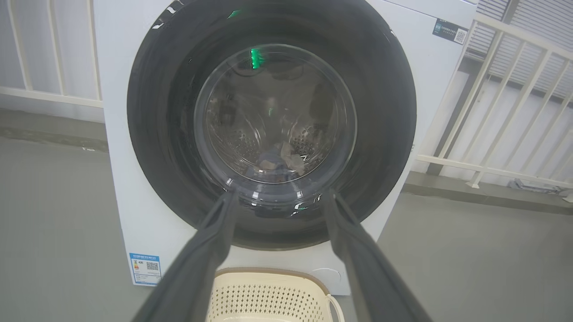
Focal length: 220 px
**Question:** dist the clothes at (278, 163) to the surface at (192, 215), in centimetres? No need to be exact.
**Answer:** It's about 20 cm.

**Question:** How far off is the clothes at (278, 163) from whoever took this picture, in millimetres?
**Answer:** The depth is 445 mm.

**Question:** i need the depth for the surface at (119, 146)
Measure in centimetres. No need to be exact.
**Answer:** It's roughly 38 cm from the lens.

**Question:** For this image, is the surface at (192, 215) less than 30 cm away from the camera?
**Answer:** Nope

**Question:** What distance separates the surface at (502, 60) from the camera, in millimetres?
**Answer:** Estimated at 1238 mm.

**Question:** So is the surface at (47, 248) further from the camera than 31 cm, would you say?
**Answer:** Yep

